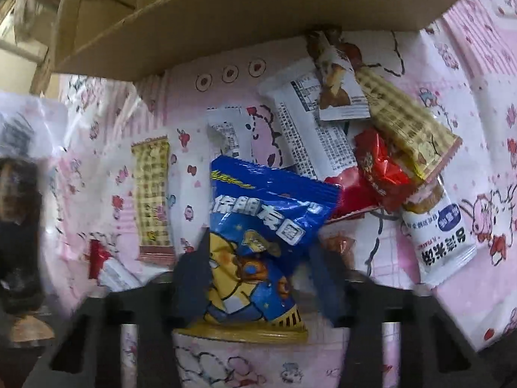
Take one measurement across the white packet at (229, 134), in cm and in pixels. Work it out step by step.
Physical size ≈ 3.1 cm
Endpoints: (208, 136), (251, 133)
Size in the image = √((251 - 208)² + (136 - 133)²) = 43 px
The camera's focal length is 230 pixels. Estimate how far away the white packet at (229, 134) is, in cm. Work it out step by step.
Depth = focal length × physical size / size in the image = 230 × 3.1 / 43 = 16.6 cm
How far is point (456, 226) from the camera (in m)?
0.09
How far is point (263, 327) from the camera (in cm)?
9.9
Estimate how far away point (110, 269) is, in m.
0.16
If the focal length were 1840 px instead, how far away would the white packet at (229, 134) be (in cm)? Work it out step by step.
Depth = focal length × physical size / size in the image = 1840 × 3.1 / 43 = 132.7 cm
